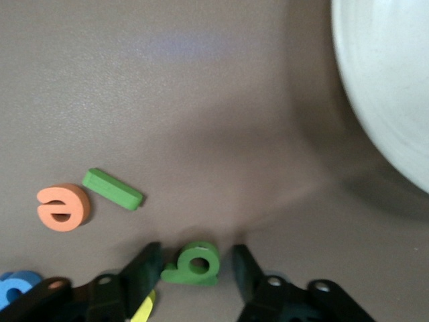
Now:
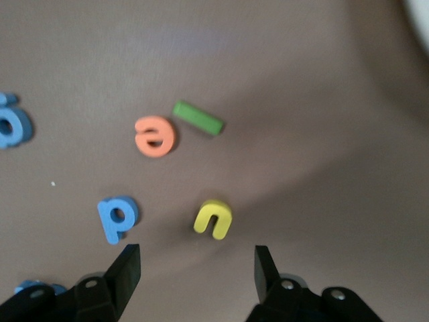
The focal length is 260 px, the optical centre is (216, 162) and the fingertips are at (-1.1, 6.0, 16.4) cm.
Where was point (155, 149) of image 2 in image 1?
[63, 223]
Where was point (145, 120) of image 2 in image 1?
[49, 191]
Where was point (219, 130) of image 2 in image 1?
[138, 204]
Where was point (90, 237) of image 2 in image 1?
out of view
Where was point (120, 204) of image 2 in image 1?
[19, 284]
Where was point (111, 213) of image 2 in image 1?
[8, 293]
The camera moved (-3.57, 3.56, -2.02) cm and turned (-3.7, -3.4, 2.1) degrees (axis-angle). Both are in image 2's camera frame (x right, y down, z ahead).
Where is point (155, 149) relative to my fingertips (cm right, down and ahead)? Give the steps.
Match in image 1: (63, 223)
Lens distortion: small
Without the rotation = (63, 223) rotated by (3.7, 3.4, -2.1) degrees = (87, 209)
Parallax in x = 87 - 155 = -68 px
Pixels from centre = 87 - 216 = -129 px
Depth = (focal length * move right - pixels from centre * move ahead) / parallax = (260 * (-3.57) - (-129) * (-2.02)) / (-68) = (-928.2 - 260.58) / (-68) = -1188.78 / (-68) = 17.5 cm
Right of the camera = (x - centre x) * depth / focal length = (155 - 216) * 17.5 / 260 = -4.1 cm
Down from the camera = (y - centre y) * depth / focal length = (149 - 162) * 17.5 / 260 = -0.9 cm
Offset = (right, down, depth) - fingertips = (-4.1, -0.9, 17.5) - (-1.1, 6.0, 16.4) = (-3.0, -6.9, 1.1) cm
Is that point where the fingertips would close? no
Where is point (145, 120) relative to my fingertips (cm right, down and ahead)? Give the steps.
Match in image 1: (49, 191)
Lens distortion: small
Without the rotation = (49, 191) rotated by (3.7, 3.4, -2.1) degrees = (72, 179)
Parallax in x = 72 - 145 = -73 px
Pixels from centre = 72 - 216 = -144 px
Depth = (focal length * move right - pixels from centre * move ahead) / parallax = (260 * (-3.57) - (-144) * (-2.02)) / (-73) = (-928.2 - 290.88) / (-73) = -1219.08 / (-73) = 16.7 cm
Right of the camera = (x - centre x) * depth / focal length = (145 - 216) * 16.7 / 260 = -4.6 cm
Down from the camera = (y - centre y) * depth / focal length = (120 - 162) * 16.7 / 260 = -2.7 cm
Offset = (right, down, depth) - fingertips = (-4.6, -2.7, 16.7) - (-1.1, 6.0, 16.4) = (-3.5, -8.7, 0.3) cm
Is that point where the fingertips would close? no
